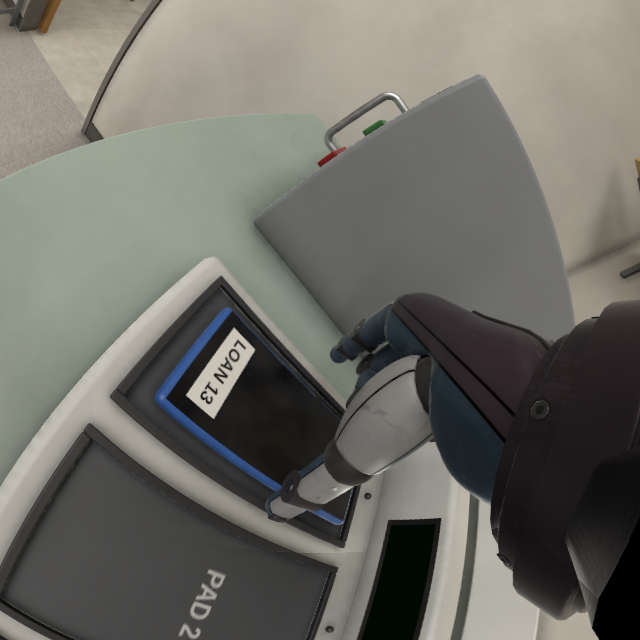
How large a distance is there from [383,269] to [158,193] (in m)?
0.201

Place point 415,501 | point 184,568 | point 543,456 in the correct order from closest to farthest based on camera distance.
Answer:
point 543,456, point 184,568, point 415,501

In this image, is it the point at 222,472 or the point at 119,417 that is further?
the point at 222,472

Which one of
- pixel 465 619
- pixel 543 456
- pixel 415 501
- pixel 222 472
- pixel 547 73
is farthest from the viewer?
pixel 547 73

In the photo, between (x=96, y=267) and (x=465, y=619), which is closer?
(x=96, y=267)

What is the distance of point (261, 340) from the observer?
0.618ft

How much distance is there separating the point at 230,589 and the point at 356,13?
3.212 feet

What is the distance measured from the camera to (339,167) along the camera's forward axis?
21.3 cm

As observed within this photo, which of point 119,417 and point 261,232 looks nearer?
point 119,417

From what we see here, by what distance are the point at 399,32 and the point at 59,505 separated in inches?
36.25

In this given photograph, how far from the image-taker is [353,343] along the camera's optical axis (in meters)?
0.156

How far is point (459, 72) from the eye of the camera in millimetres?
489

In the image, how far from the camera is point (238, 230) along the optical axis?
0.251 m

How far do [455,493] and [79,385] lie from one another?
0.250 metres

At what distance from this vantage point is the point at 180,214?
0.204 metres

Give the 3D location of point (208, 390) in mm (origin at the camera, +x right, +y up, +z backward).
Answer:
(-54, -34, -135)

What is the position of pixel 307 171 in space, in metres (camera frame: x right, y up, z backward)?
(-0.019, 0.226, -0.412)

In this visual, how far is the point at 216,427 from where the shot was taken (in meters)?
0.131

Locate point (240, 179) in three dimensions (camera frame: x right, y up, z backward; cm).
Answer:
(-8.3, 14.7, -27.8)

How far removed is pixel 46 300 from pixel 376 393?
0.550 ft

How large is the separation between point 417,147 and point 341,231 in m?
0.097

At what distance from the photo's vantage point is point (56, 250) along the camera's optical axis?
0.120 meters

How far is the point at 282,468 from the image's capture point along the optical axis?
151 millimetres
